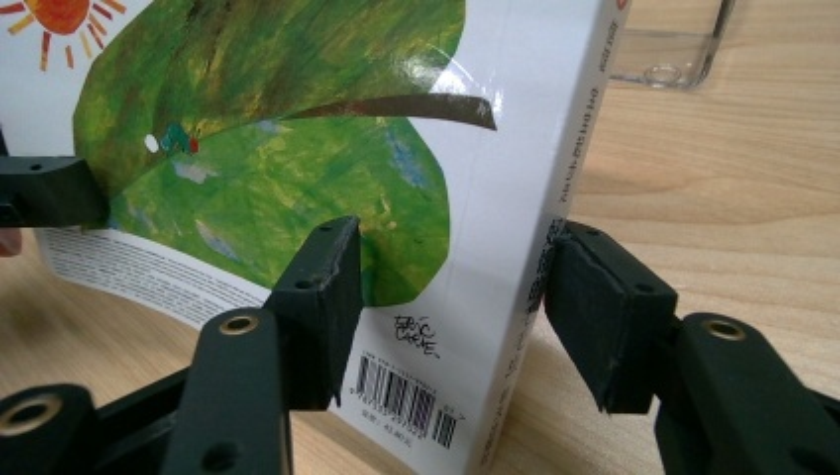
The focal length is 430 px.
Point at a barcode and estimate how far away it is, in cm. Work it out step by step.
Location: (393, 392)
Edge pixels: (359, 372), (430, 418)
Apparent span = √((430 - 359)² + (418 - 372)²) = 85 px
Real span ≈ 2.1 cm
Depth = focal length × real span / apparent span = 430 × 2.1 / 85 = 10.6 cm
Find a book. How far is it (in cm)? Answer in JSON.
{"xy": [260, 119], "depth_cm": 10.4}
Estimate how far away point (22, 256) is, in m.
0.251
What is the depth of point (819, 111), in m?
0.169
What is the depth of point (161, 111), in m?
0.122
